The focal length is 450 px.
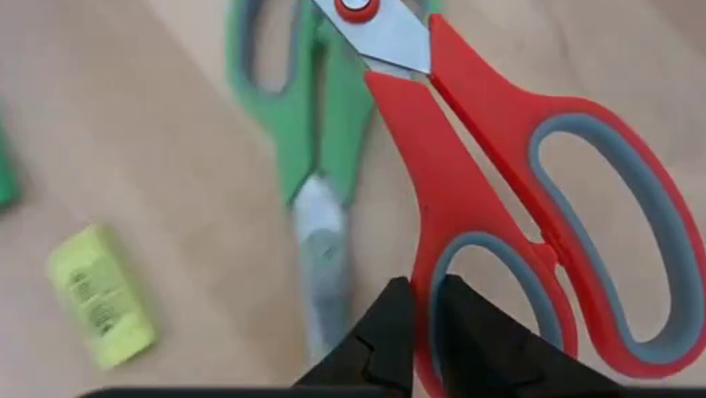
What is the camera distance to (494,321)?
77 millimetres

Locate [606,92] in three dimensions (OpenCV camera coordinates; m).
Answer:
(0.090, -0.037, 0.152)

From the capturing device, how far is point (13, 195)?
17.0 cm

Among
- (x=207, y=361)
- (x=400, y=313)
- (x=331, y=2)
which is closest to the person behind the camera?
(x=400, y=313)

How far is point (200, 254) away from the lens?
0.525 feet

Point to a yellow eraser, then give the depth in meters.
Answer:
[102,293], 0.160 meters

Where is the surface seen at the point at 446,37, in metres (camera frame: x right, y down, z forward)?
(0.022, -0.038, 0.105)

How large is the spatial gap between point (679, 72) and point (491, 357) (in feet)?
0.476

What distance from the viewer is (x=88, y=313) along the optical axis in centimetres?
15.9

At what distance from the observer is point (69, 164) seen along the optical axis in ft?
0.563

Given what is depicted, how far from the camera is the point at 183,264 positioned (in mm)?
160

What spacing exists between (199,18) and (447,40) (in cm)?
11.1

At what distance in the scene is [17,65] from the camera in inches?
7.11

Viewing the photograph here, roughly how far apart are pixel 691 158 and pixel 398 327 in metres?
0.134

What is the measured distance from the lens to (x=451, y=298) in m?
0.089

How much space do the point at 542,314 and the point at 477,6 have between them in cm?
11.7

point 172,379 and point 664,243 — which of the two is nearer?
point 664,243

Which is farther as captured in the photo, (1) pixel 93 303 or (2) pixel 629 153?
(1) pixel 93 303
